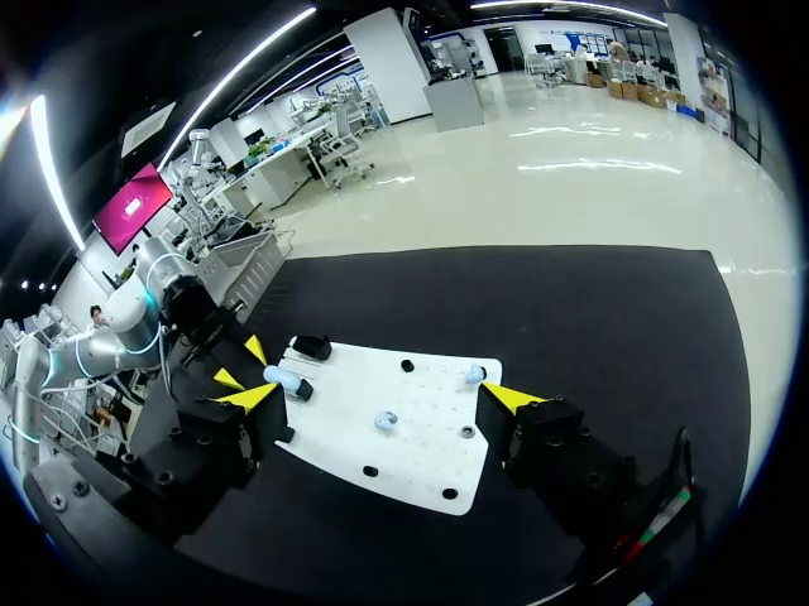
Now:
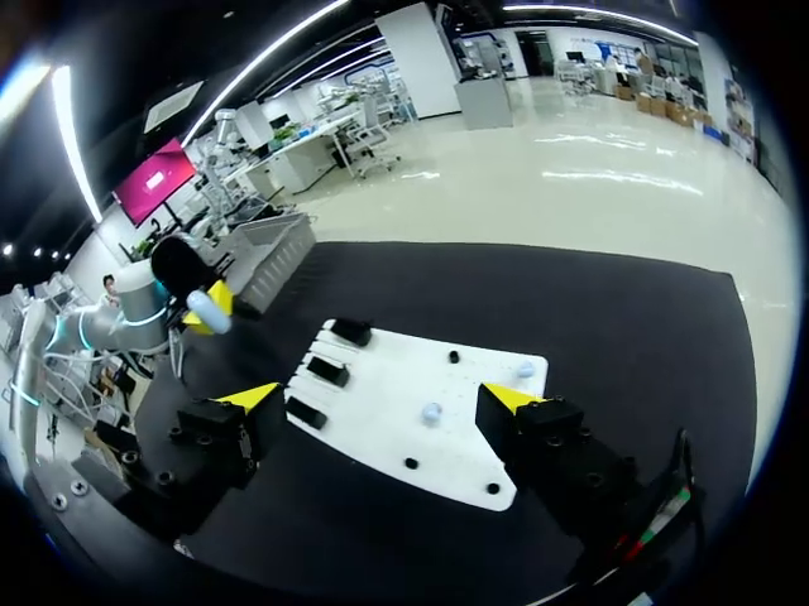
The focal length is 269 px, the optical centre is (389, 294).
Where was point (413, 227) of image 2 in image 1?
[390, 234]
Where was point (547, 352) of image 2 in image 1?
[504, 354]
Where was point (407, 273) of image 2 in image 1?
[366, 285]
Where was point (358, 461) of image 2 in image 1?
[324, 471]
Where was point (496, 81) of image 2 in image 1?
[465, 80]
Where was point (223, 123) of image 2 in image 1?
[196, 143]
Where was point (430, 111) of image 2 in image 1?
[401, 116]
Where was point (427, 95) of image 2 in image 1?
[398, 100]
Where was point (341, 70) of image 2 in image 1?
[312, 80]
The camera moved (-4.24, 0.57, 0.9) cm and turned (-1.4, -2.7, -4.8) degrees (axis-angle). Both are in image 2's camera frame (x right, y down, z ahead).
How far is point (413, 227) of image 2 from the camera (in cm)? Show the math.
Match in image 1: (390, 234)
Lens distortion: small
Corrected for the turn = (390, 234) rotated by (1.4, 2.7, 4.8) degrees = (408, 228)
Disparity in x = 408 - 413 = -5 px, too small to triangulate
Estimated depth ≈ 192.2 cm
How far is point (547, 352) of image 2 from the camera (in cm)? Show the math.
Match in image 1: (504, 354)
Lens distortion: too large to triangulate
Estimated depth ≈ 24.6 cm
